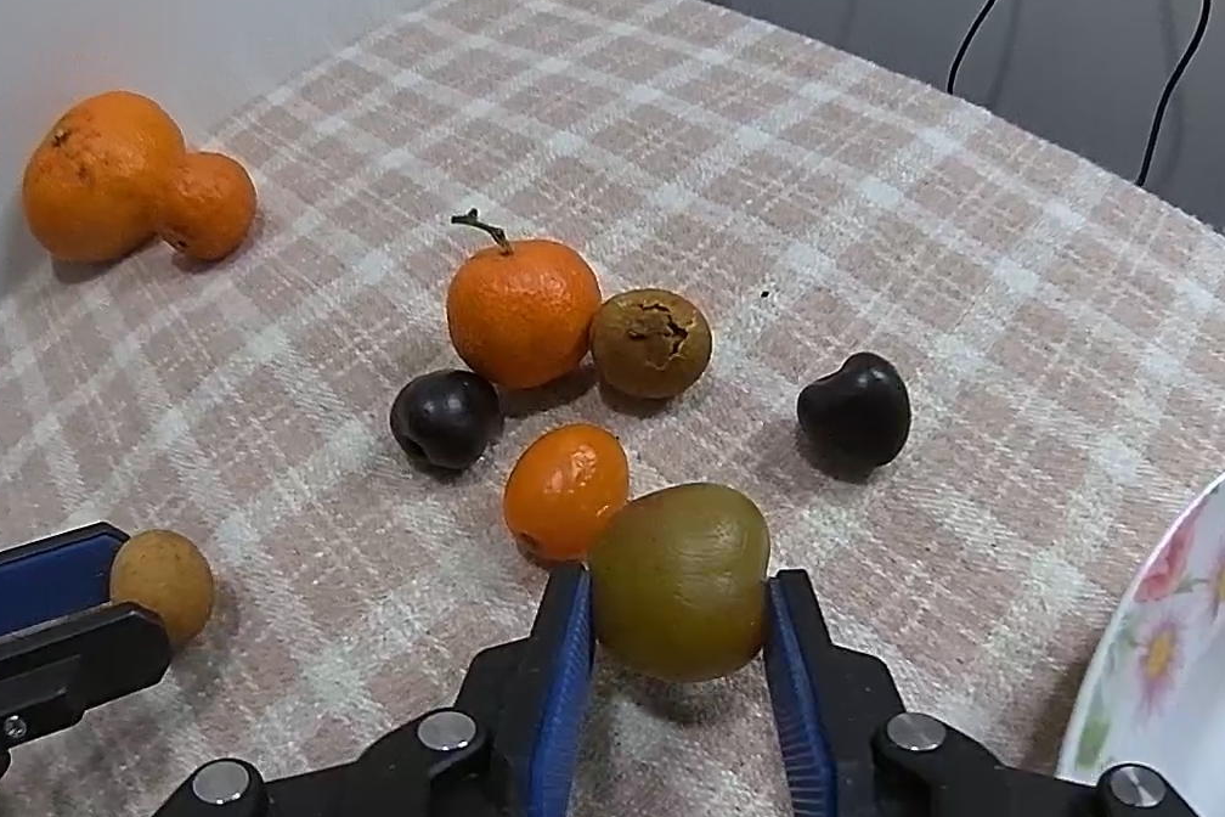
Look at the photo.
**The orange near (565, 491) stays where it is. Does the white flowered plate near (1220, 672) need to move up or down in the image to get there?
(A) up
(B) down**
A

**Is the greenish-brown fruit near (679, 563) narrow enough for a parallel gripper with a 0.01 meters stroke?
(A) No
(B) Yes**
A

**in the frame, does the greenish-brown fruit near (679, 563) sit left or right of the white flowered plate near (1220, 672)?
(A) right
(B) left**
B

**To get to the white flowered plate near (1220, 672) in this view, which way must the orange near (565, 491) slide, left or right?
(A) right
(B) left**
A

